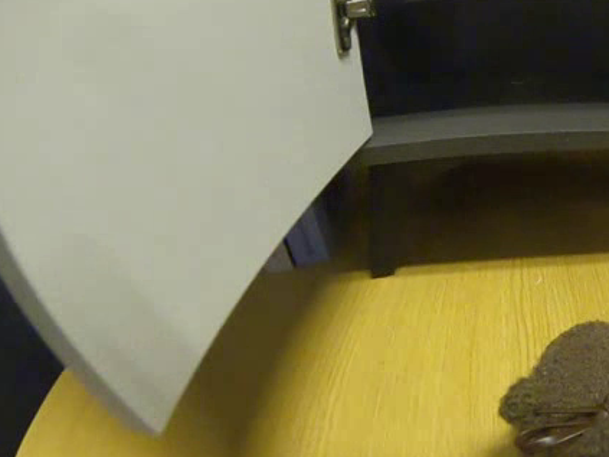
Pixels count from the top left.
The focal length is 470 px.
**How far does the camera sit from the surface at 395,415? Use cm. Number only.**
24.5

**How far back from the surface at 484,423 is the surface at 330,433 along the optical axis? Use cm. Number only.**
3.8

**What's the difference between how far the surface at 517,244 is and how far the surface at 314,444 is from the camera? Use cm. Number only.**
10.4

**Checking: how far is the surface at 363,255 from my camera right now? Use cm. Number only.**
42.1

**From this vantage point, how far off is the surface at 190,225? Use cm. Number only.**
15.4

**how far is it the surface at 190,225 to the surface at 330,433
Use cm. Number only.**
17.4

